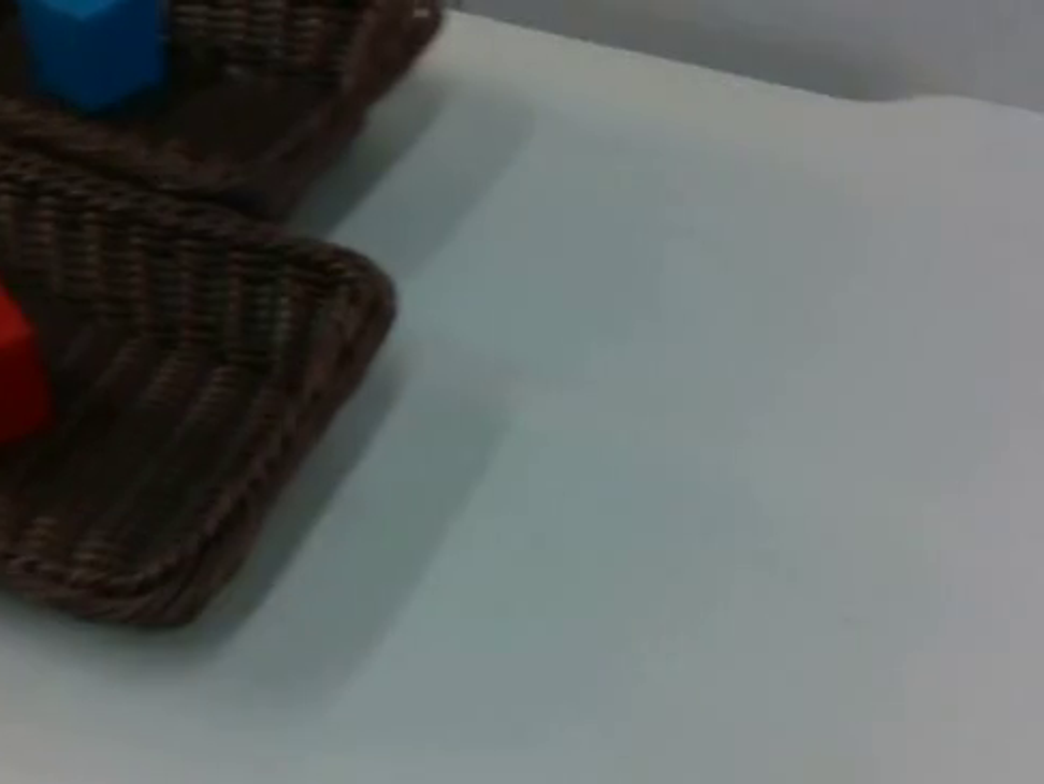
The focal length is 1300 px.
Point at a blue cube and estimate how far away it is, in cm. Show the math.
Position in the image: (95, 48)
Opposite edges: (33, 56), (164, 56)
Size in the image = 164 - 33 = 131 px
True size ≈ 6.6 cm
Depth = focal length * true size / size in the image = 1300 * 6.6 / 131 = 65.5 cm
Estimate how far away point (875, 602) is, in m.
0.481
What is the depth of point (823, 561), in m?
0.494
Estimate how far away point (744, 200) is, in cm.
64.1
